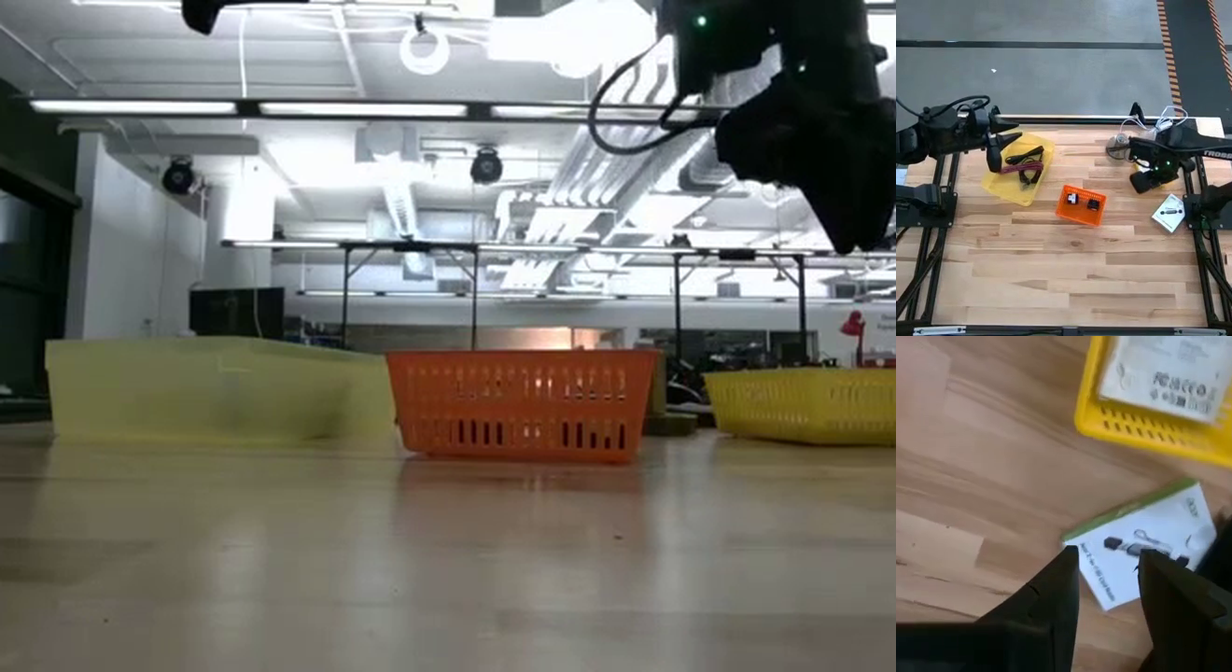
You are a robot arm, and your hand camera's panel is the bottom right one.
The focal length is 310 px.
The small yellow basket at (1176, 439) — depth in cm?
19.0 cm
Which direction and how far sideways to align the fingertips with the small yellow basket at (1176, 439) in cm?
4.7 cm to the right
